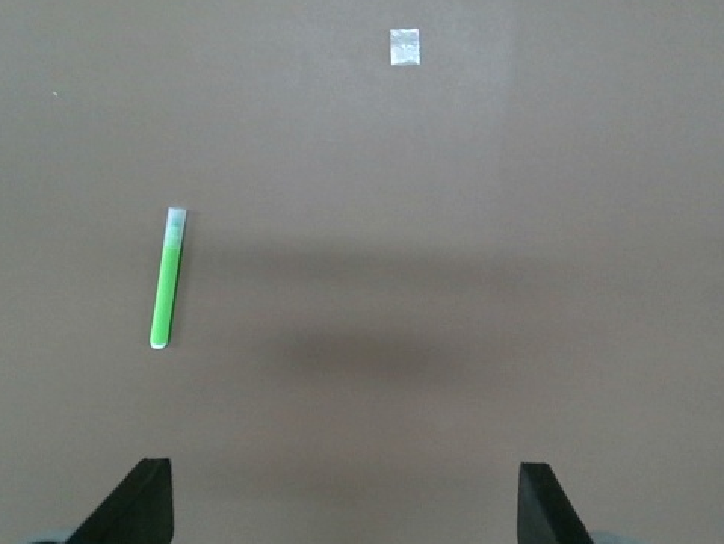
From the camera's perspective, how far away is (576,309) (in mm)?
531

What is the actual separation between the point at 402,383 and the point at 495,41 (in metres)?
0.32

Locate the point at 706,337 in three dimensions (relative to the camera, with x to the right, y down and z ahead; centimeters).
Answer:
(32.0, 6.1, 53.2)

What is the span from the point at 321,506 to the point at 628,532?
0.31m

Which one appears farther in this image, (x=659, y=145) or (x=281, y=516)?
(x=281, y=516)

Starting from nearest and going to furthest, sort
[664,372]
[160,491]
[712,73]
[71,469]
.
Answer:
[160,491] → [712,73] → [664,372] → [71,469]

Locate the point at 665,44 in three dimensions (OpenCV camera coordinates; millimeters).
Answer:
(258, -193, 478)

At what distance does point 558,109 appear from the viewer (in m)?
0.49

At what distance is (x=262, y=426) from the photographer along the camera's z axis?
1.872 feet

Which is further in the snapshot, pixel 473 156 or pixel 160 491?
pixel 473 156

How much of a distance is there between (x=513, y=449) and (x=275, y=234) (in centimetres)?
30.4

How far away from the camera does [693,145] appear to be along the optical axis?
49.5 cm

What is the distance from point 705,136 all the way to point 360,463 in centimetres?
43.4

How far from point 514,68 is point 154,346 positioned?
40.8 cm

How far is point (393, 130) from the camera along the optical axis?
504 mm

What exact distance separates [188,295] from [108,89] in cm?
19.2

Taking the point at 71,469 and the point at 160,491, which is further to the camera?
the point at 71,469

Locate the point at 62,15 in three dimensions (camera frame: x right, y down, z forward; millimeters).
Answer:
(-253, -217, 495)

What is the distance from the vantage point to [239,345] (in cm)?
55.3

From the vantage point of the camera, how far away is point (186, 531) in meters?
0.60

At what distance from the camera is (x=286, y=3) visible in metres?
0.48

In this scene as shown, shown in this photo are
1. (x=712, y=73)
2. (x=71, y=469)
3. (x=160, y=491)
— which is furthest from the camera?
(x=71, y=469)

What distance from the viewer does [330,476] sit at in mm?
579
